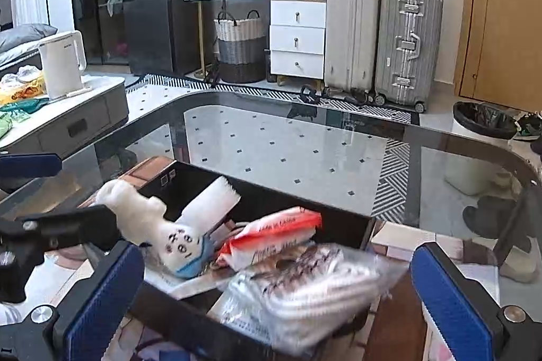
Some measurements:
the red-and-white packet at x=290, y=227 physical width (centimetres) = 2.3
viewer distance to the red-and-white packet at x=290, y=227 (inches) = 7.8
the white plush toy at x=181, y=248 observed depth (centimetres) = 21.0
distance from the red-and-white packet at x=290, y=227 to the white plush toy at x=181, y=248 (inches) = 3.0
